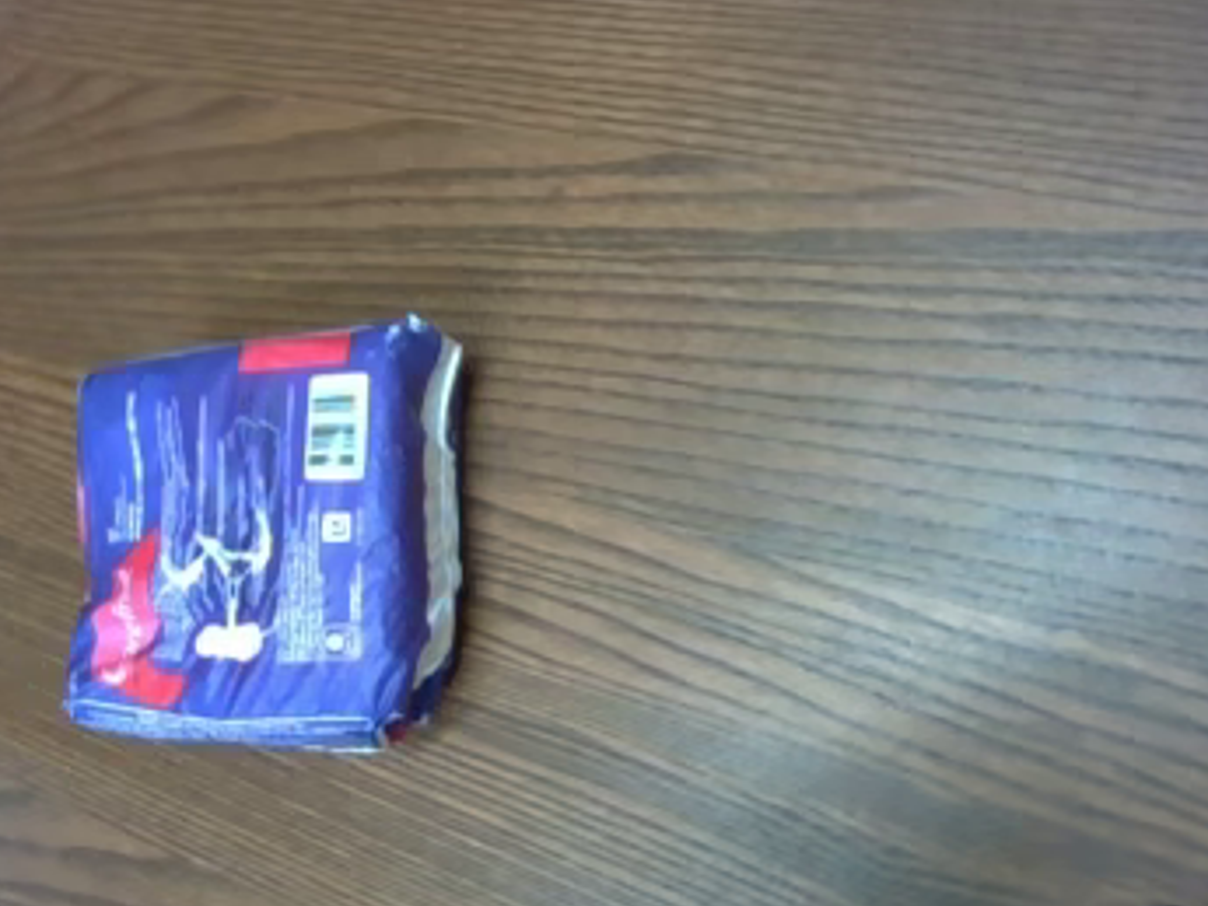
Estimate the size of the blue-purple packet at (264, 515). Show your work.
Real size ≈ 12.3 cm
Opposite edges: (264, 341), (264, 743)
Size in pixels = 743 − 341 = 402 px
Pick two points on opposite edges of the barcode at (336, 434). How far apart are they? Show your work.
Real size ≈ 3.2 cm
Opposite edges: (336, 376), (336, 480)
Size in pixels = 480 − 376 = 104 px
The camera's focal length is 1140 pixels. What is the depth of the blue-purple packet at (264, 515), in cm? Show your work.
Depth = focal length × real size / size in pixels = 1140 × 12.3 / 402 = 34.9 cm
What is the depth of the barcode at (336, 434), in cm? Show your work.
Depth = focal length × real size / size in pixels = 1140 × 3.2 / 104 = 35.1 cm
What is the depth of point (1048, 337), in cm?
32.6
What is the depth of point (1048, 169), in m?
0.330
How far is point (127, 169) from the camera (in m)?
0.452
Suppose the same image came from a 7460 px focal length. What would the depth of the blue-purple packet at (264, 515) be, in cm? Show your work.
Depth = focal length × real size / size in pixels = 7460 × 12.3 / 402 = 228.3 cm
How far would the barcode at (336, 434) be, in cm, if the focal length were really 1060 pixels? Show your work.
Depth = focal length × real size / size in pixels = 1060 × 3.2 / 104 = 32.6 cm
